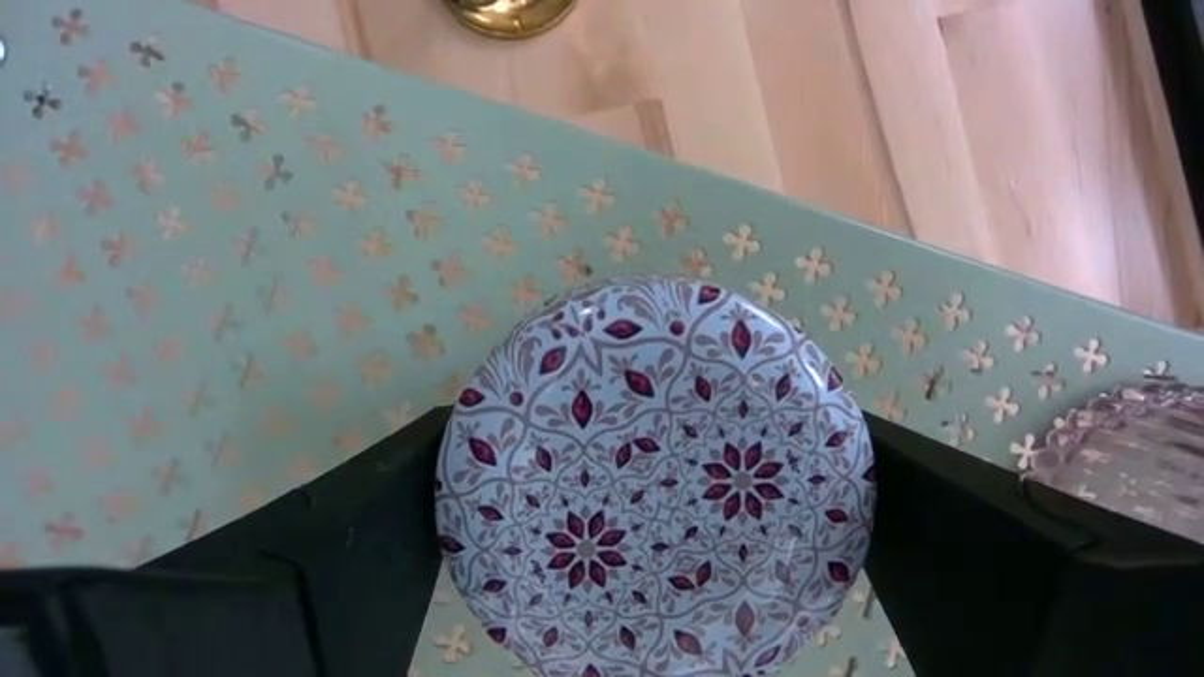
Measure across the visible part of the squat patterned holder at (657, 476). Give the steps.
True size ≈ 6.0 cm
Edges: (435, 477), (873, 477)
Size in pixels = 873 - 435 = 438 px
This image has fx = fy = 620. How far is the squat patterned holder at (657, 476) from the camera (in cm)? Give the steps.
Distance from the camera = focal length × true size / size in pixels = 620 × 6.0 / 438 = 8.5 cm
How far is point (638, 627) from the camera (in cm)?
8.5
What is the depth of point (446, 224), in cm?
12.5
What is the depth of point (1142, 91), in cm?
28.0
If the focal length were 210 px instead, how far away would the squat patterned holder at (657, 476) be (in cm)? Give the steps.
Distance from the camera = focal length × true size / size in pixels = 210 × 6.0 / 438 = 2.9 cm
